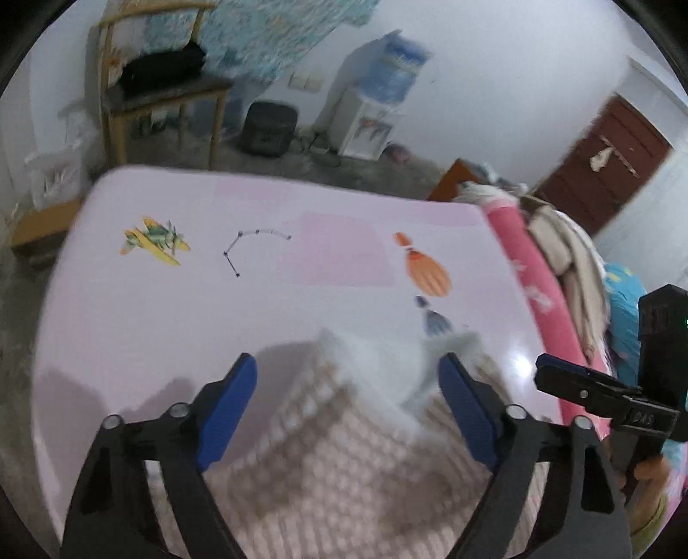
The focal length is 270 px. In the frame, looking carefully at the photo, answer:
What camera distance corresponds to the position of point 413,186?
143.5 cm

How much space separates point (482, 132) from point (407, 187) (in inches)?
28.74

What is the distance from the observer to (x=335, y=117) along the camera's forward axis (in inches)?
48.18

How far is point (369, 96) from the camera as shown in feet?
3.420

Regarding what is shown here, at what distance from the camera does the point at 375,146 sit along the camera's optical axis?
1284 mm

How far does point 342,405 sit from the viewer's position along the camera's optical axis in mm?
149

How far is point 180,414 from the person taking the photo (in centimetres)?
6.7

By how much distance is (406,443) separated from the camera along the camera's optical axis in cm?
16.0

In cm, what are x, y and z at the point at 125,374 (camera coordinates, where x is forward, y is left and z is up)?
(13.3, 15.5, -6.0)

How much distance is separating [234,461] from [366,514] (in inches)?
3.60

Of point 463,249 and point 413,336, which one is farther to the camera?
point 463,249

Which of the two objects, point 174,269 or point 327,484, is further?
point 174,269

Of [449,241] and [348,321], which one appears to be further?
[449,241]

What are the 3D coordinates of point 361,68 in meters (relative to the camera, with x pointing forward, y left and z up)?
(0.996, -0.091, 1.125)

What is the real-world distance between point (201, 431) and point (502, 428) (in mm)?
95

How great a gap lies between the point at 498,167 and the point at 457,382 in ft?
7.274

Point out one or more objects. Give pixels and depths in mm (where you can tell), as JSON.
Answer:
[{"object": "wooden chair", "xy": [164, 86]}, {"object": "water dispenser", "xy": [379, 116]}, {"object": "lilac printed sheet", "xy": [172, 327], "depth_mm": 167}]

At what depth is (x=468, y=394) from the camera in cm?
8.5
